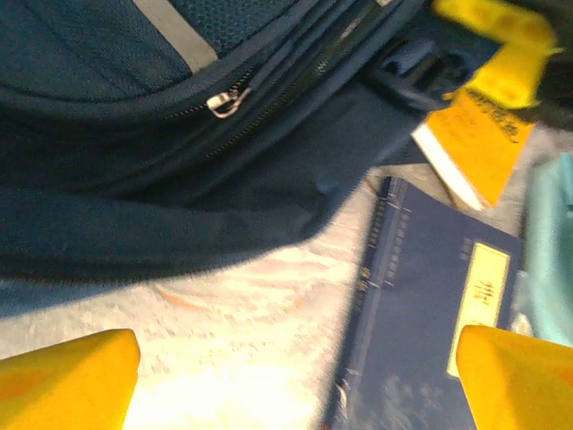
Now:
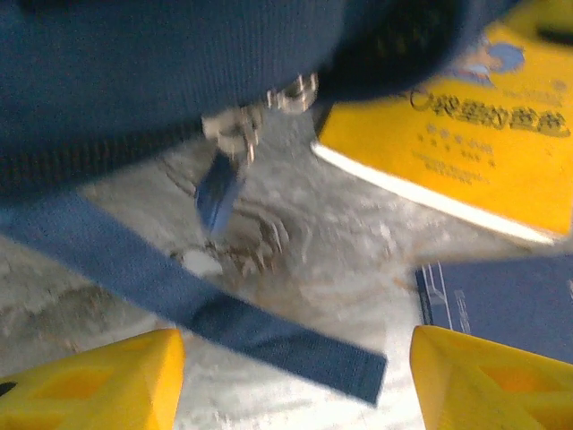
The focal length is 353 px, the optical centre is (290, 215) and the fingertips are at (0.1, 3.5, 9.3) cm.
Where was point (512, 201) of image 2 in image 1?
[472, 165]
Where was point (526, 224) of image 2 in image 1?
[471, 184]
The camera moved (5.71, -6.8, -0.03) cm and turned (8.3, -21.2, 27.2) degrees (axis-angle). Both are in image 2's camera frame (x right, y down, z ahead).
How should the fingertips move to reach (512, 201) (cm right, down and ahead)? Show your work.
Match in image 1: (472, 165)
Lens distortion: small
Corrected for the turn = (472, 165) rotated by (-8.3, 21.2, -27.2) degrees = (622, 74)
Disparity in y = 74 − 201 = -127 px
Pixels from centre = 74 − 215 = -141 px
Depth = (focal length × move down − pixels from centre × move ahead) ÷ disparity = (353 × (-6.8) − (-141) × (-0.03)) ÷ (-127) = (-2400.4 − 4.23) ÷ (-127) = -2404.63 ÷ (-127) = 18.9 cm
Right of the camera = (x − centre x) × depth ÷ focal length = (512 − 290) × 18.9 ÷ 353 = 11.9 cm
Down from the camera = (y − centre y) × depth ÷ focal length = (201 − 215) × 18.9 ÷ 353 = -0.7 cm
From the fingertips = (right, down, depth) − fingertips = (11.9, -0.7, 18.9) − (0.1, 3.5, 9.3) = (11.8, -4.2, 9.6) cm
Is that point where the fingertips would close? no
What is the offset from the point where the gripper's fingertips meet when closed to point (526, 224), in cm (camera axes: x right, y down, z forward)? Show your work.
Match in image 1: (471, 184)
Lens distortion: small
Corrected for the turn = (471, 184) rotated by (-8.3, 21.2, -27.2) degrees = (636, 94)
Disparity in y = 94 − 224 = -130 px
Pixels from centre = 94 − 215 = -121 px
Depth = (focal length × move down − pixels from centre × move ahead) ÷ disparity = (353 × (-6.8) − (-121) × (-0.03)) ÷ (-130) = (-2400.4 − 3.63) ÷ (-130) = -2404.03 ÷ (-130) = 18.5 cm
Right of the camera ≈ 12.6 cm
Down from the camera ≈ 0.5 cm
From the fingertips = (right, down, depth) − fingertips = (12.6, 0.5, 18.5) − (0.1, 3.5, 9.3) = (12.5, -3.0, 9.2) cm
Is that point where the fingertips would close? no
